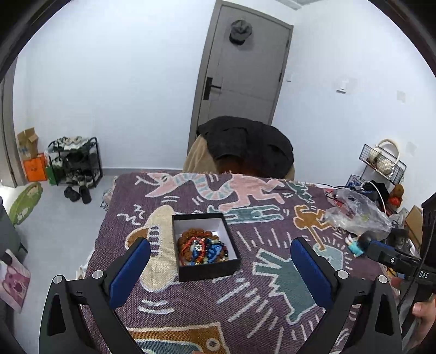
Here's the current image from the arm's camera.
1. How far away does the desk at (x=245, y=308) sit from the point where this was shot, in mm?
~233 millimeters.
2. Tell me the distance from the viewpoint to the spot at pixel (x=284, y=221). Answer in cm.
~44.6 centimeters.
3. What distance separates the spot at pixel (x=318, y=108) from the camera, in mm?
~1058 millimeters.
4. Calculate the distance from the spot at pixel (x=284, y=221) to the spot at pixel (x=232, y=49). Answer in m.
~1.617 meters.
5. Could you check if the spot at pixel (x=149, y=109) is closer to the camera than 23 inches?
No.
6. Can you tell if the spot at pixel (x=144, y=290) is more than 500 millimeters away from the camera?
No.
